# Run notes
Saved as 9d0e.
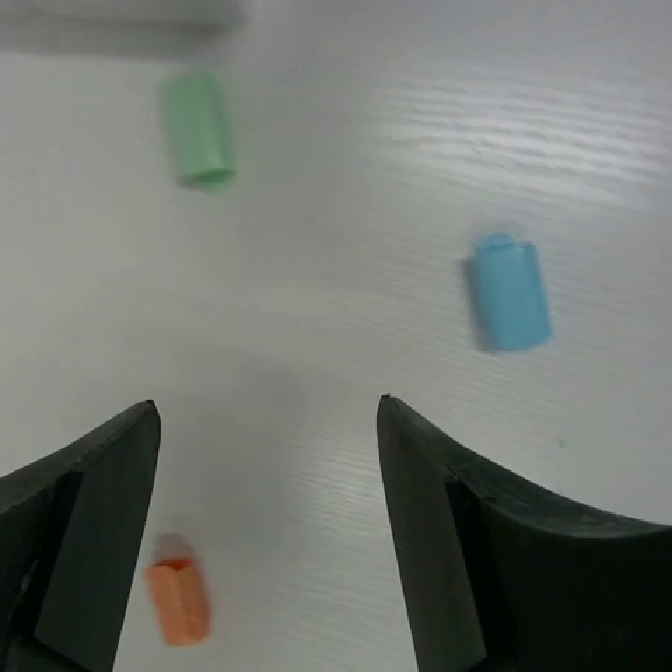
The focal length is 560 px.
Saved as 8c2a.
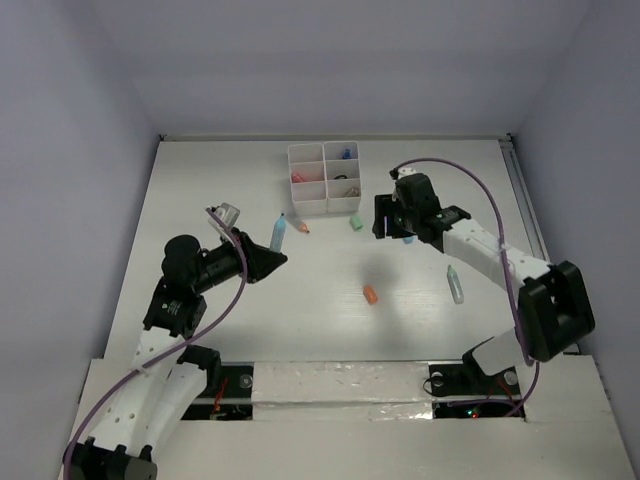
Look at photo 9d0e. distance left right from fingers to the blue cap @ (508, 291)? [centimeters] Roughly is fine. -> The TCP must translate sideways to align with the blue cap @ (508, 291), by 9 cm to the right.
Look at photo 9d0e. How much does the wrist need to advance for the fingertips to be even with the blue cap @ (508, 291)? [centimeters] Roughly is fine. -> The axial distance from the jaws to the blue cap @ (508, 291) is 7 cm.
